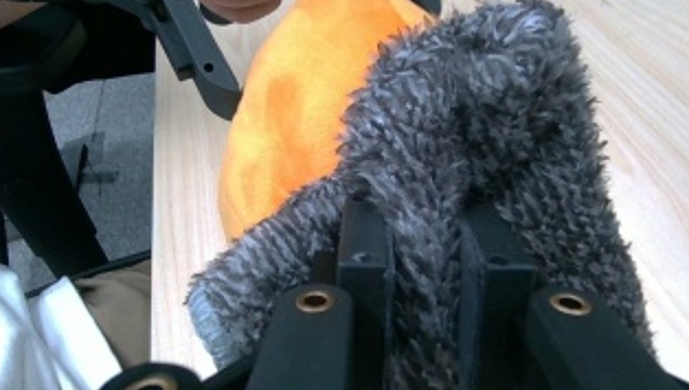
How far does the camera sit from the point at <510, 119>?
3.1 inches from the camera.
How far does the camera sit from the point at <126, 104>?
63.1 inches from the camera.
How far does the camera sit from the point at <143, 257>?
19.5 inches from the camera.
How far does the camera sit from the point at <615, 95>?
11.1 inches from the camera.
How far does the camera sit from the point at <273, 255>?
3.4 inches from the camera.
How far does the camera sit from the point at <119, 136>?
58.7 inches from the camera.
